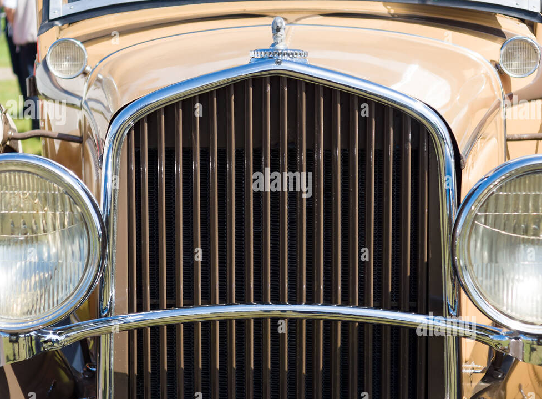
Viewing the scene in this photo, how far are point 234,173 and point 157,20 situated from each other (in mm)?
899

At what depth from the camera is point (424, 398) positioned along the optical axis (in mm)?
1982

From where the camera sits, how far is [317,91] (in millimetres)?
1876

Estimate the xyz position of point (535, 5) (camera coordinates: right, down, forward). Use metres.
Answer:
(0.91, -0.67, 2.64)

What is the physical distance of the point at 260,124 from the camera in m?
1.89

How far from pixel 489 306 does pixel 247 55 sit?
0.92 m

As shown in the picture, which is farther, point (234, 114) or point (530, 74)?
point (530, 74)

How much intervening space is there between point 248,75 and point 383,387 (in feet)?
2.85

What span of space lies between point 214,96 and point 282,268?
1.50 ft

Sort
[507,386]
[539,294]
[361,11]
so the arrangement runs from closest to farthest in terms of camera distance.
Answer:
[539,294]
[507,386]
[361,11]

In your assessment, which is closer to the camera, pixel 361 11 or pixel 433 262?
pixel 433 262

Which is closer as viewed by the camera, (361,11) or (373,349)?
(373,349)

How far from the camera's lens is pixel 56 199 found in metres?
1.76

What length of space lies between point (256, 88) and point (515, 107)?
1092 mm

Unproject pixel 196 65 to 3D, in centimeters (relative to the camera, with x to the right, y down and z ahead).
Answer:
(-20, -36, 205)

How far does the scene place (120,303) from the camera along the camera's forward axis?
1.95m

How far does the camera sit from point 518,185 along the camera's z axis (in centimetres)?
171

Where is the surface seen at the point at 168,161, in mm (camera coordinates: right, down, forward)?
(-257, -96, 1919)

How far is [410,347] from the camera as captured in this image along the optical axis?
1.99m

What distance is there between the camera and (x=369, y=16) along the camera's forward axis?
2.50m

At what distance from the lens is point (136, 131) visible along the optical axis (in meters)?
1.91

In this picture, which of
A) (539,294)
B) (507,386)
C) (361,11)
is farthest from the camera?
(361,11)

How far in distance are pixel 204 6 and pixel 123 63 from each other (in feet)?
1.59
